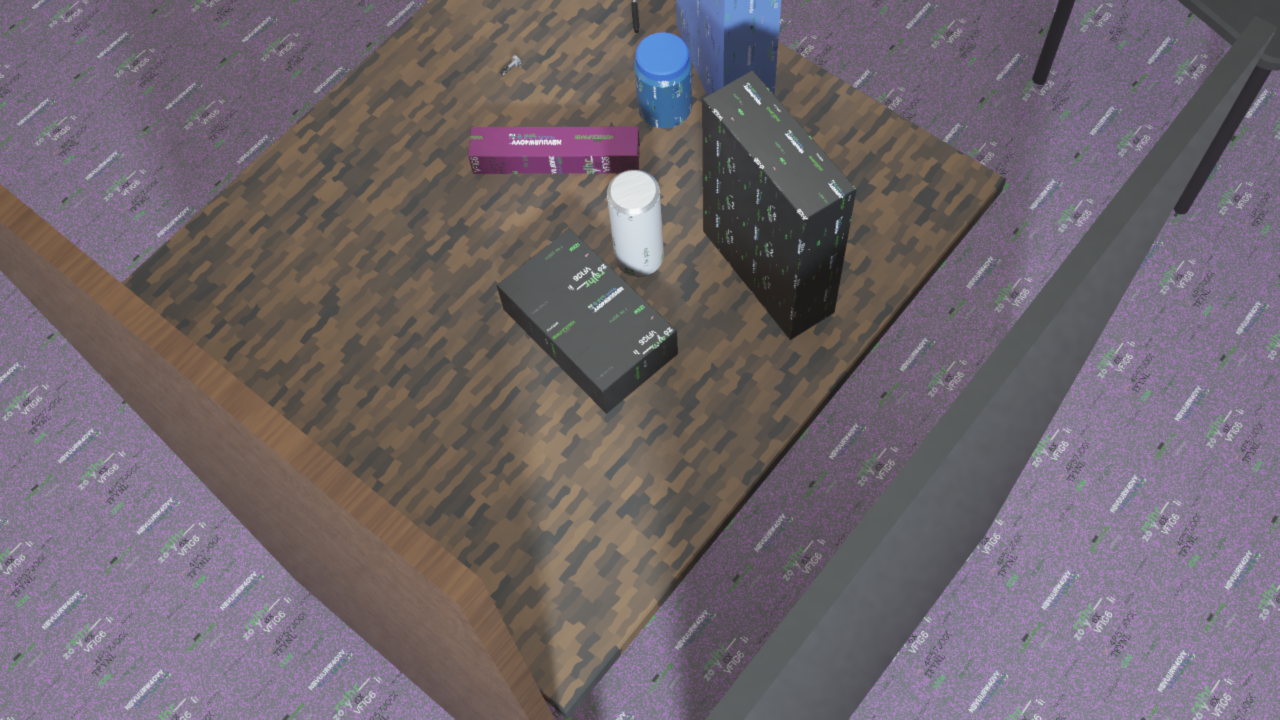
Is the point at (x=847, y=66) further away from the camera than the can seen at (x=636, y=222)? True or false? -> True.
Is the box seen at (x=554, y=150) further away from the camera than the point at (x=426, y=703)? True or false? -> False.
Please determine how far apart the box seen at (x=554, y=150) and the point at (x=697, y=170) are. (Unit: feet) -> Around 0.5 feet.
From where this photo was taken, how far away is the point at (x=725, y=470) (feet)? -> Around 4.5 feet.
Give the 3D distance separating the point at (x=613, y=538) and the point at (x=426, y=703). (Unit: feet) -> Around 3.3 feet.
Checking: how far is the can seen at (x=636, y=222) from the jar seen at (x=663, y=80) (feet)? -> Around 0.6 feet.
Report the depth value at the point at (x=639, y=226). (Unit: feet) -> Around 4.5 feet.
